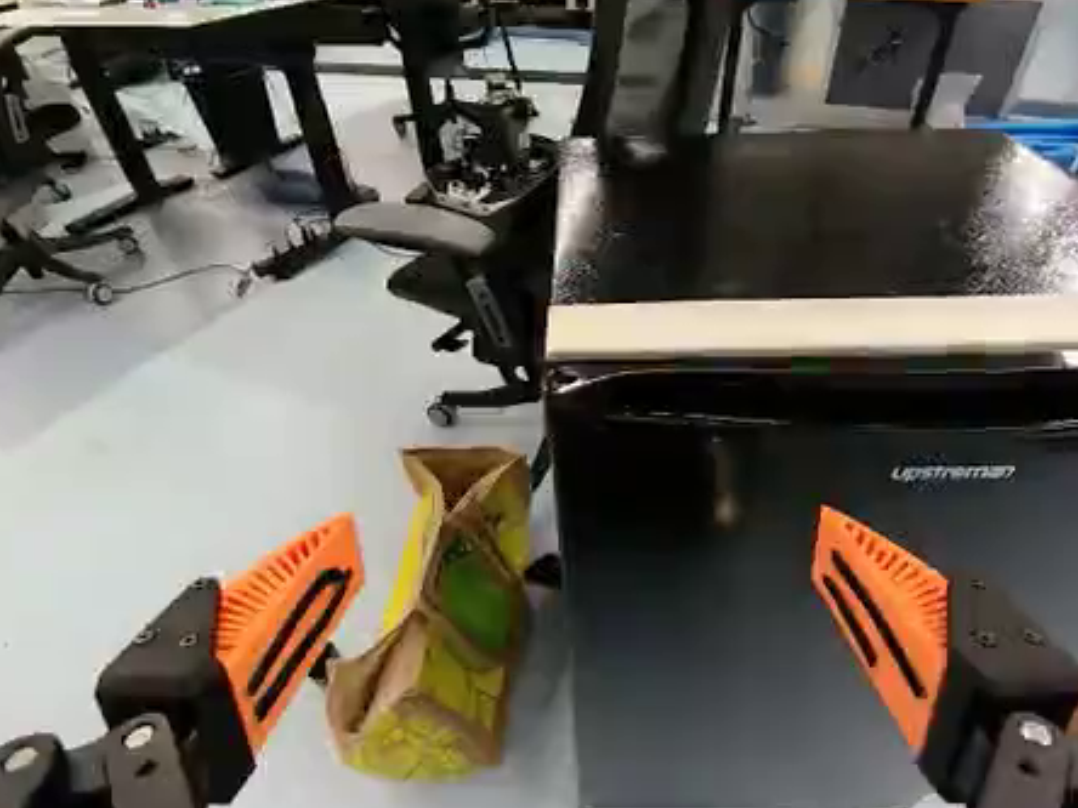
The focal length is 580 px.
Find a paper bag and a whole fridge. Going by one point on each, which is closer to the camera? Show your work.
Paper bag: at (433, 646), depth ≈ 79.4 cm
Whole fridge: at (778, 209), depth ≈ 45.7 cm
Depths: 45.7 < 79.4
Closer to the camera: whole fridge
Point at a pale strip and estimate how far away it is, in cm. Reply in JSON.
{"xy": [901, 326], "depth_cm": 33.1}
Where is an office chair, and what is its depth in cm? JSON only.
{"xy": [649, 37], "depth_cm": 73.0}
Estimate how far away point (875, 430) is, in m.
0.310
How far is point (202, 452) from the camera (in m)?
1.387
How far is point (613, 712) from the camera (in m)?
0.562
